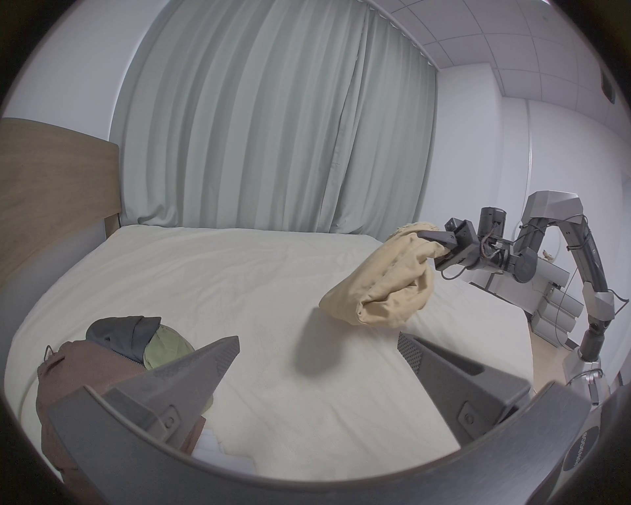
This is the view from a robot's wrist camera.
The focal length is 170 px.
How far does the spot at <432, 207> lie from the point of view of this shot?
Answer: Approximately 1765 millimetres.
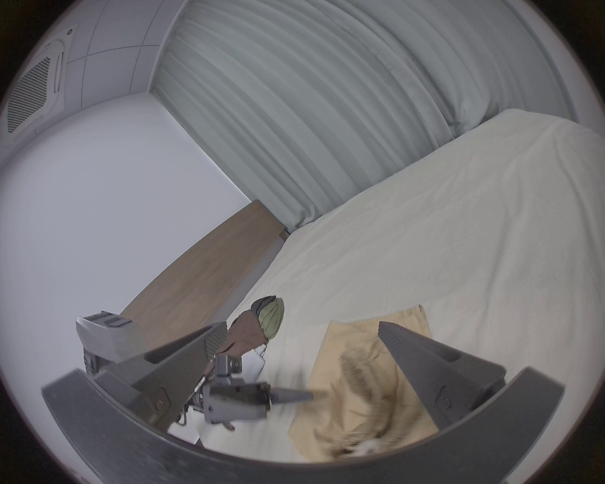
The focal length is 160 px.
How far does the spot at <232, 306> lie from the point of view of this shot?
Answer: Approximately 979 millimetres.
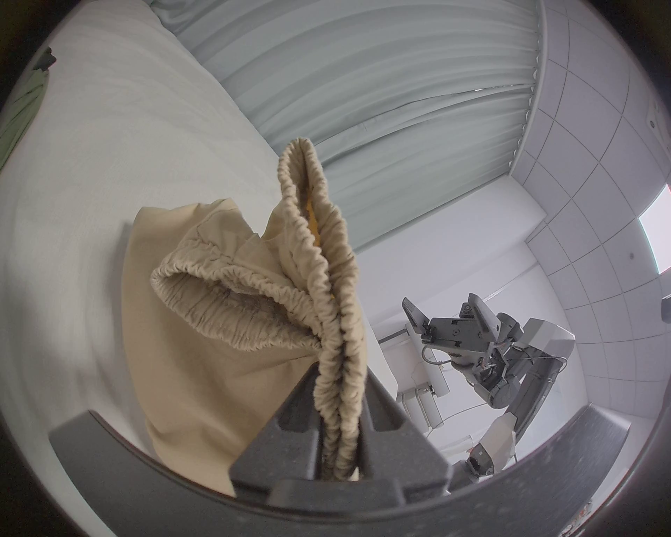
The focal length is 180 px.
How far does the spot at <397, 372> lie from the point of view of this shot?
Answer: Approximately 2249 millimetres.
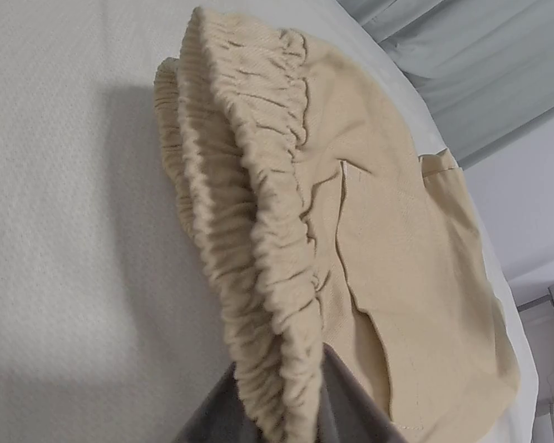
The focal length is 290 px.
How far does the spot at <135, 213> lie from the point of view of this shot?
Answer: Approximately 88 millimetres.
